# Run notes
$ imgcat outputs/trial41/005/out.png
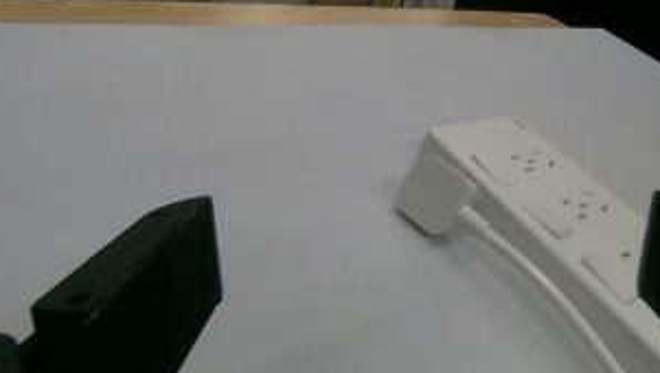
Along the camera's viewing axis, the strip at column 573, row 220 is 253 millimeters out.
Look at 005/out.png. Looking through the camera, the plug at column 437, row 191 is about 248 millimeters away.
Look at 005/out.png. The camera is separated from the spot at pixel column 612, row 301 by 211 millimeters.
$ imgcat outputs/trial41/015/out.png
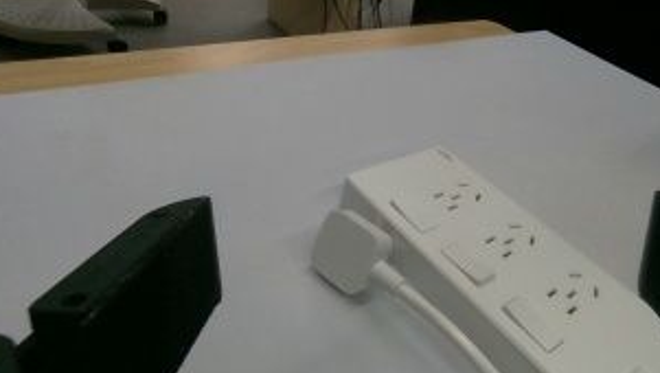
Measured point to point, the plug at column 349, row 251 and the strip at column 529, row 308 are 93 millimeters apart.
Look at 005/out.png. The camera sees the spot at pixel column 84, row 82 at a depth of 306 millimeters.
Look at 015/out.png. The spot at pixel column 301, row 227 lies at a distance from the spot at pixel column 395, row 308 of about 76 millimeters.
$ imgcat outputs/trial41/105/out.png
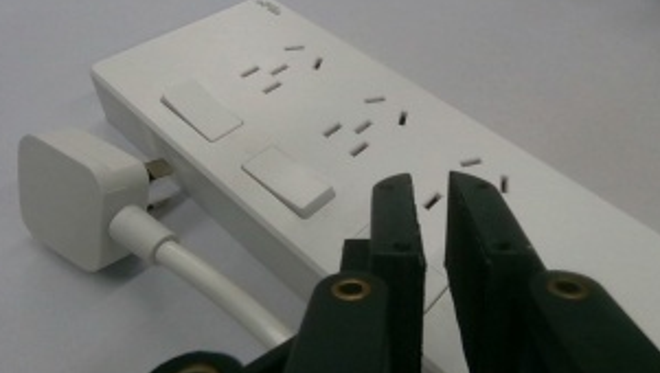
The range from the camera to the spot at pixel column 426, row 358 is 117 millimeters.
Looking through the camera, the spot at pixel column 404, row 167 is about 155 millimeters away.
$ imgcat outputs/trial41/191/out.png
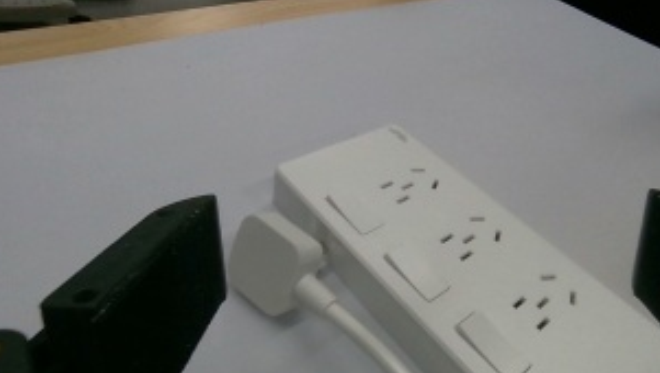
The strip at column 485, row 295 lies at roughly 196 millimeters from the camera.
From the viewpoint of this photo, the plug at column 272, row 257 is 198 millimeters away.
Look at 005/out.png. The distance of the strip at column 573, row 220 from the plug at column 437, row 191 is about 80 millimeters.
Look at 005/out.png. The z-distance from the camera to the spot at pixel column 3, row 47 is 319 millimeters.
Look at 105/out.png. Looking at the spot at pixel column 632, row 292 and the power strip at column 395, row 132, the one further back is the power strip at column 395, row 132.
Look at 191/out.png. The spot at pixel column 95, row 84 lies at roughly 329 millimeters from the camera.
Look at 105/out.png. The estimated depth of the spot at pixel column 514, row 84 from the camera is 225 millimeters.
